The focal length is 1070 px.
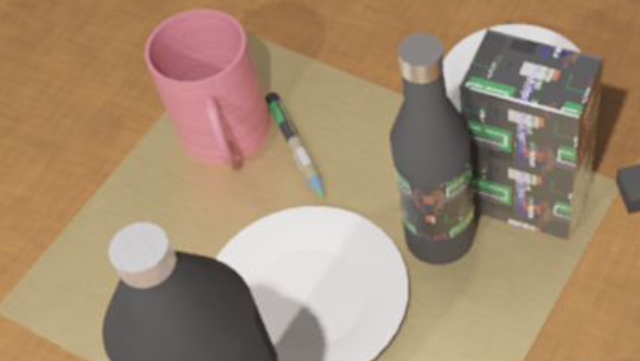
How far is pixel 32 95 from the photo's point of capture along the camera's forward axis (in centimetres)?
107.0

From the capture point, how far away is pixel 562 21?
1031 millimetres

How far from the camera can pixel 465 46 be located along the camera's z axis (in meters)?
1.002

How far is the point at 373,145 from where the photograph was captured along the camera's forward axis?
0.973 meters

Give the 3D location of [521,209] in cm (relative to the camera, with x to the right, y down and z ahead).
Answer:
(16.7, 2.3, 87.7)

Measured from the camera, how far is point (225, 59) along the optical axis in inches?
39.08

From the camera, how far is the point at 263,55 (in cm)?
105.7

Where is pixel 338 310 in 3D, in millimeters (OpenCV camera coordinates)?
(15, 106, 875)

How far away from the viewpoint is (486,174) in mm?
860

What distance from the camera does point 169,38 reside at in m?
0.957

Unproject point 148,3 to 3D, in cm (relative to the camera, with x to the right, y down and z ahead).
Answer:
(-17.0, -17.7, 112.2)

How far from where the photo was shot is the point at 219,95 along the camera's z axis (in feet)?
3.006
